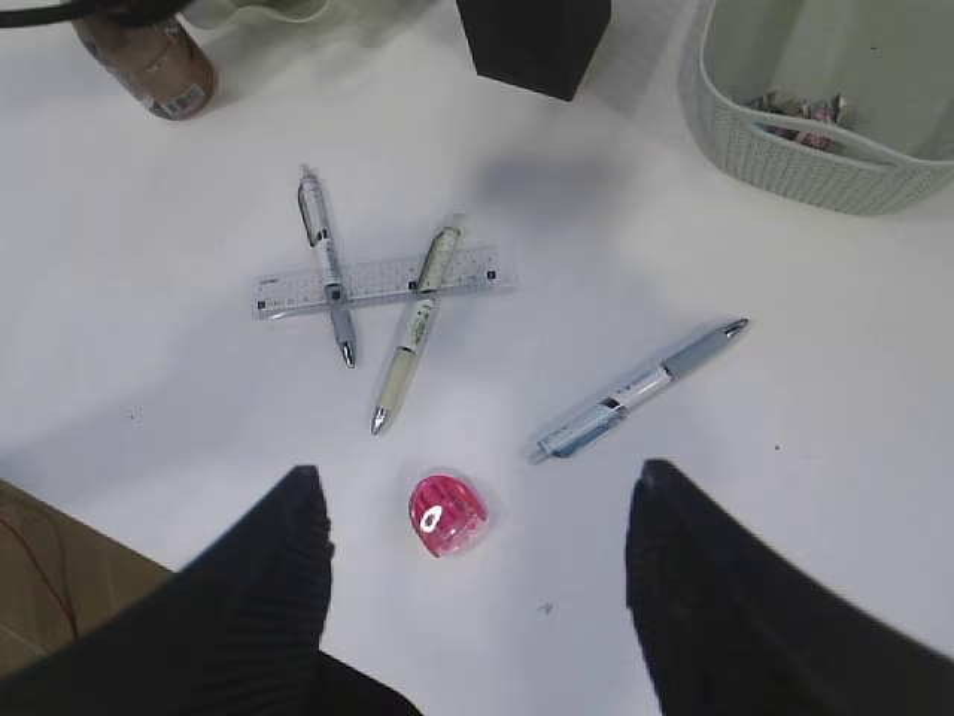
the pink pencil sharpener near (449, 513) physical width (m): 0.038
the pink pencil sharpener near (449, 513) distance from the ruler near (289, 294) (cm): 17.6
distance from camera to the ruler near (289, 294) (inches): 18.6
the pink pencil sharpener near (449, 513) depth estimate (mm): 406
